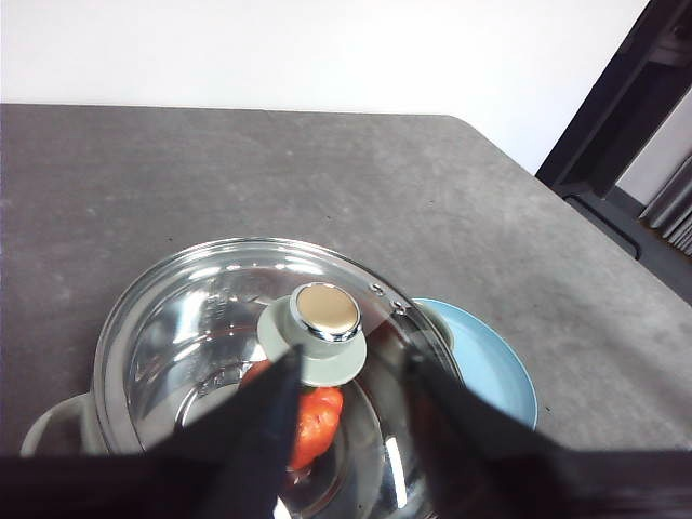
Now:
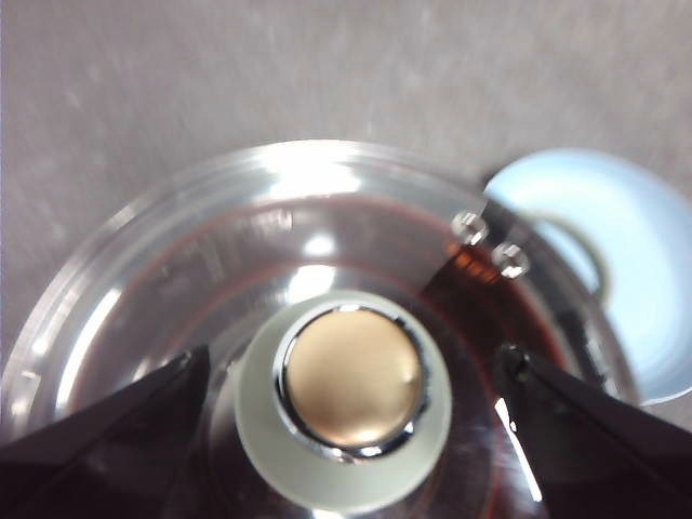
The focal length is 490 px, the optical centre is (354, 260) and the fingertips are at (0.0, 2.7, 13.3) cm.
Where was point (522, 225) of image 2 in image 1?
[406, 294]
